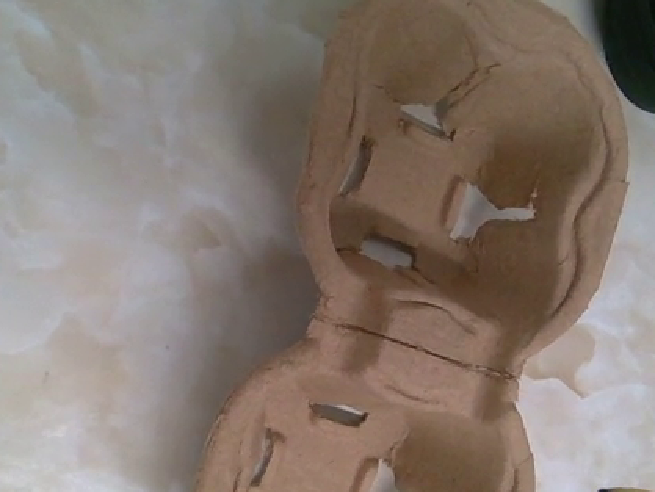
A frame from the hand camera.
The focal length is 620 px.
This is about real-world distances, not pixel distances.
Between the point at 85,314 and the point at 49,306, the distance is 11 mm.
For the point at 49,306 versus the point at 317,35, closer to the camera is the point at 49,306.
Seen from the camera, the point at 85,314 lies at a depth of 185 mm.
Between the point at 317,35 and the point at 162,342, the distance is 115 mm.
